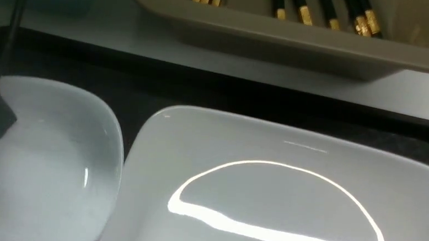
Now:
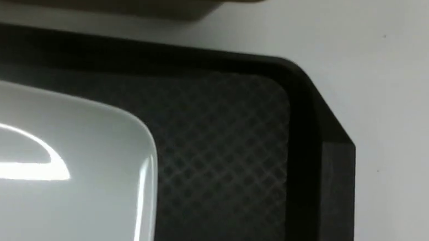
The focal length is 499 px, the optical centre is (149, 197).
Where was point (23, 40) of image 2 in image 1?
[194, 80]
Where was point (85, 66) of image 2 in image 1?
[247, 109]
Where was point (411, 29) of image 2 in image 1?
out of view
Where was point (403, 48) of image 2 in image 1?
out of view
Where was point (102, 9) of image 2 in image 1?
[271, 58]
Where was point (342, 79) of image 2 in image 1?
out of view
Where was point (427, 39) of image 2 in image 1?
out of view
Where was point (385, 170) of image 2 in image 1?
out of view
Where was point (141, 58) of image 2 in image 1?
[302, 108]
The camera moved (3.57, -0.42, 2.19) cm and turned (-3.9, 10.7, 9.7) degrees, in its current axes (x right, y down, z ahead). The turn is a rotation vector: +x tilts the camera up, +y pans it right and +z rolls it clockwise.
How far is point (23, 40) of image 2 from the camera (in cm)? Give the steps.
Match in image 1: (194, 80)
Lens distortion: small
Corrected for the turn = (194, 80) rotated by (3.9, -10.7, -9.7) degrees = (77, 45)
Shift in x = 77 − 23 = 54 px
Pixels from centre = 77 − 149 = -72 px
Depth = (focal length × move right − pixels from centre × move ahead) / shift = (499 × 3.57 − (-72) × 2.19) / 54 = (1781.43 − (-157.68)) / 54 = 1939.11 / 54 = 35.9 cm
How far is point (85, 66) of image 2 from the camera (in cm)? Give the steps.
Match in image 1: (247, 109)
Lens distortion: small
Corrected for the turn = (247, 109) rotated by (3.9, -10.7, -9.7) degrees = (135, 68)
Shift in x = 135 − 85 = 50 px
Pixels from centre = 135 − 149 = -14 px
Depth = (focal length × move right − pixels from centre × move ahead) / shift = (499 × 3.57 − (-14) × 2.19) / 50 = (1781.43 − (-30.66)) / 50 = 1812.09 / 50 = 36.2 cm
